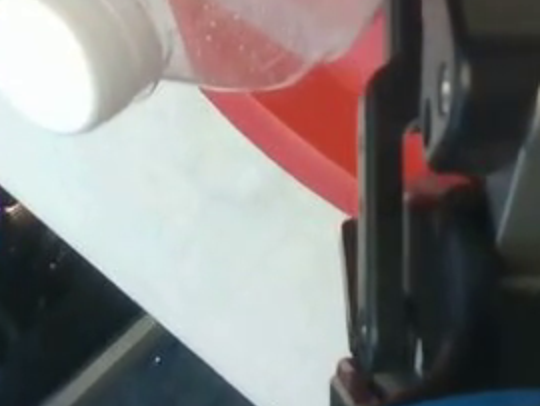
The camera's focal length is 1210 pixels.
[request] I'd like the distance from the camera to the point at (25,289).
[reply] 150.9cm
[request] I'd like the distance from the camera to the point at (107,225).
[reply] 66.3cm
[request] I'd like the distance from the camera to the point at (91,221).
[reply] 66.9cm
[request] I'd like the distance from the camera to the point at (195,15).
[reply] 25.5cm
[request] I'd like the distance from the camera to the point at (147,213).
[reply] 63.5cm
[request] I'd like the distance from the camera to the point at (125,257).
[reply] 66.9cm
